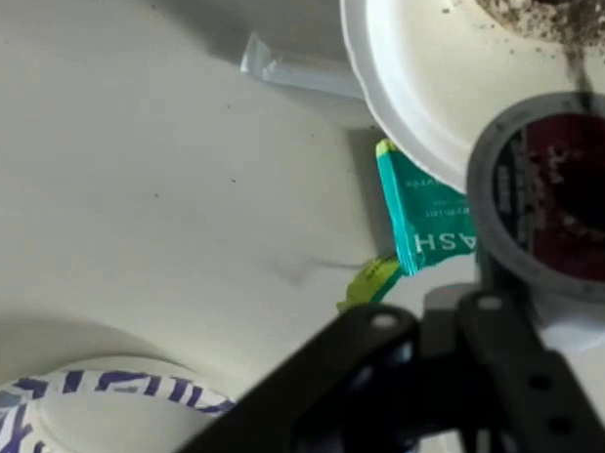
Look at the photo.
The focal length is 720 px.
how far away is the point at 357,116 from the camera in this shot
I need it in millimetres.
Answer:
282 millimetres or so.
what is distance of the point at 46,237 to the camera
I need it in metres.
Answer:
0.330 metres.
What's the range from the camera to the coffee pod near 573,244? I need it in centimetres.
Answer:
Depth: 13.5 centimetres.
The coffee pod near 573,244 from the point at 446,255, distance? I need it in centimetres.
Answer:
About 18.7 centimetres apart.
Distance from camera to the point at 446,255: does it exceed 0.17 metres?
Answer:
Yes.
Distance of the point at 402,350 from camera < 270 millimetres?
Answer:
Yes.
